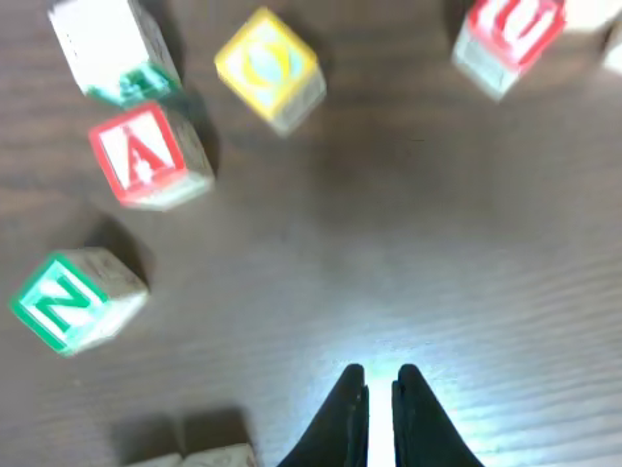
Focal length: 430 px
Operator: gripper aperture needed for the yellow cube?
Robot: 4.3 centimeters
Operator: What's the distance from my viewpoint to the yellow cube?
Robot: The depth is 16.2 centimeters.
